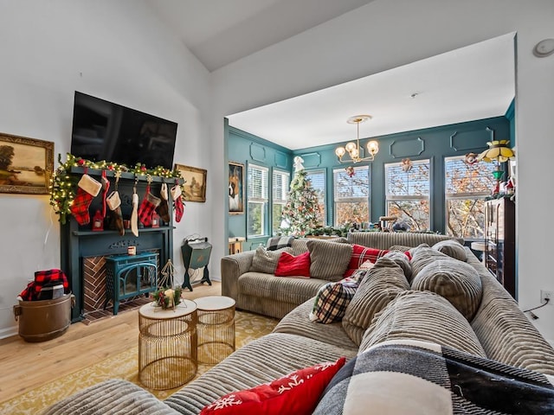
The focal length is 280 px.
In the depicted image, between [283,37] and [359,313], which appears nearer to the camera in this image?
[359,313]

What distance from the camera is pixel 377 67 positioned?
3.24 m

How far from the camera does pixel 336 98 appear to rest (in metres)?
4.00

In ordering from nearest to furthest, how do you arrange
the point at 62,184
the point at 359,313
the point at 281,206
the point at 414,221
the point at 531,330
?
the point at 531,330 → the point at 359,313 → the point at 62,184 → the point at 414,221 → the point at 281,206

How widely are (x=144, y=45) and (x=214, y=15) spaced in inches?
40.9

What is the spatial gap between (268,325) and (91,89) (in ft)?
11.2

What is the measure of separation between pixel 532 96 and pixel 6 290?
5.26 meters

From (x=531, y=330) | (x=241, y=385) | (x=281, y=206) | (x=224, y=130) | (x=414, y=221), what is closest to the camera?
(x=531, y=330)

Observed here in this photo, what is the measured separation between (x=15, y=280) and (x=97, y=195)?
43.9 inches

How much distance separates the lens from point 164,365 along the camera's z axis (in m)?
2.09

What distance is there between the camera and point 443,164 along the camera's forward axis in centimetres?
526

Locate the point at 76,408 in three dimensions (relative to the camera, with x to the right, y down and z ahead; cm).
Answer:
(-57, 57, 80)

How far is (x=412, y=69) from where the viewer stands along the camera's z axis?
3207 millimetres

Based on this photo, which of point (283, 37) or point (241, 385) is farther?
point (283, 37)

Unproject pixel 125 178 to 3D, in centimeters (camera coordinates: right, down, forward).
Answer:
(-187, -36, 346)

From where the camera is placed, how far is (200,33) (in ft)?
13.6

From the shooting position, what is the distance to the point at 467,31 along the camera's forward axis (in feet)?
9.13

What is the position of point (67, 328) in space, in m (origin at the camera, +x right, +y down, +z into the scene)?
(-2.09, 1.22, 2.82)

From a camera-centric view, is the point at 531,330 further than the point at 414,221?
No

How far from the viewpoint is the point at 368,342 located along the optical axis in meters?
0.93

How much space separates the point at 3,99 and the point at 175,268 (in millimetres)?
2710

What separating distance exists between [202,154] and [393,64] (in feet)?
10.1

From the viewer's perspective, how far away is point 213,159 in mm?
4805
